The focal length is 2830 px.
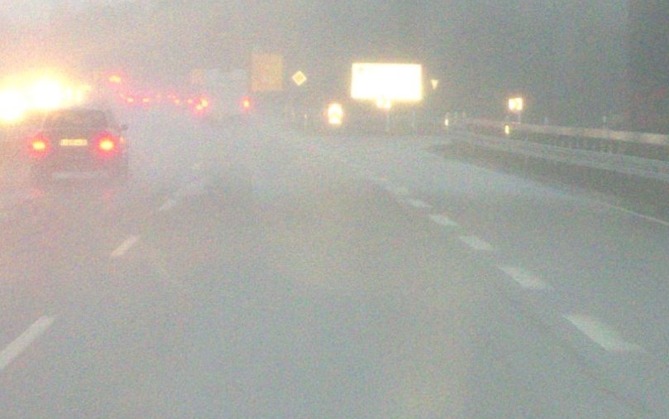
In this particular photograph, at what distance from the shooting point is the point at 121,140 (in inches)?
1996

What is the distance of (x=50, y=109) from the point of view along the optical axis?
5055 cm

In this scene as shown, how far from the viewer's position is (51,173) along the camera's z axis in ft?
166

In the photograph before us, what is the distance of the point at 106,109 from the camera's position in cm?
5062
